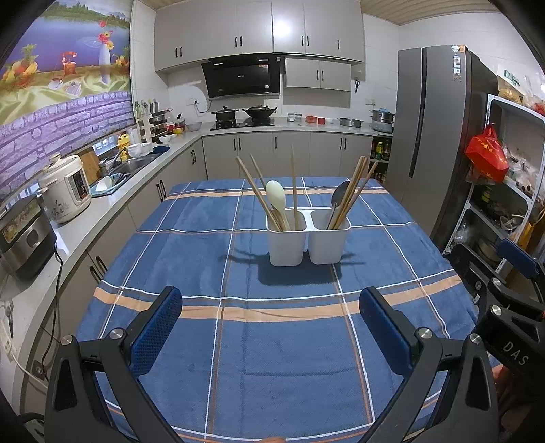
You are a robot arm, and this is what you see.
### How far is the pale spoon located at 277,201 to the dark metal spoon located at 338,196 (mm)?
The straight-line distance between the pale spoon located at 277,201 and the dark metal spoon located at 338,196 is 123 millimeters.

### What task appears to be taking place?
Possibly handling or sorting kitchen utensils

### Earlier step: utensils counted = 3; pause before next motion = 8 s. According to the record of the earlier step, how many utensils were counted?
The record states that 3 utensils were counted.

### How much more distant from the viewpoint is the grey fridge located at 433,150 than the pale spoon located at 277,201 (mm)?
Depth-wise, the grey fridge located at 433,150 exceeds the pale spoon located at 277,201 by 805 millimeters.

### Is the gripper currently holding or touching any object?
The gripper does not appear to be holding or touching anything.

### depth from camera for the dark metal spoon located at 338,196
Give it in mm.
Along the camera's viewing axis, the dark metal spoon located at 338,196 is 400 millimeters out.

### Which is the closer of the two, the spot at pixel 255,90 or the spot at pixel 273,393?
Between the spot at pixel 255,90 and the spot at pixel 273,393, the one that comes first in depth is the spot at pixel 273,393.

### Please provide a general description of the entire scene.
The photo shows a kitchen with pale cabinets, countertops along the left and back walls, and a tall grey refrigerator on the right. A table covered with a plaid cloth stands in the middle, bearing two white containers filled with utensils. Black mechanical arms with blue parts extend into the foreground.

